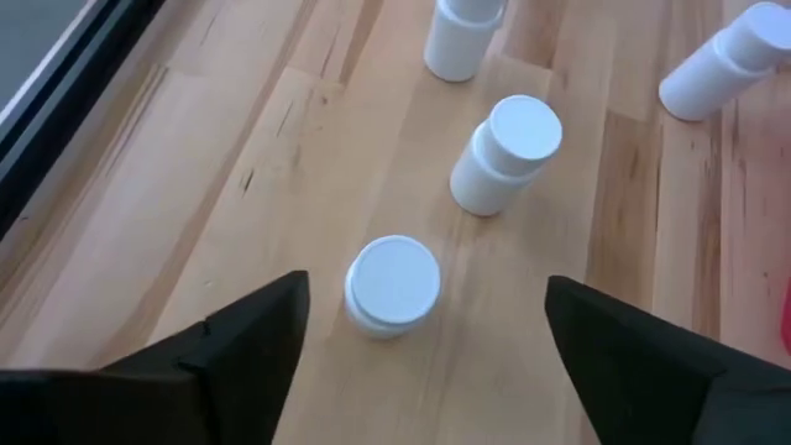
What horizontal-and-vertical displacement aligns the gripper with the white bottle at (739,56)? No need to be exact. Right: 194 millimetres, then up: 70 millimetres
What advance is still needed to bring the fingertips level with the white bottle at (739,56)? No need to be exact. 162 millimetres
The white cap at (393,279) is on the left or the right of the end effector? Left
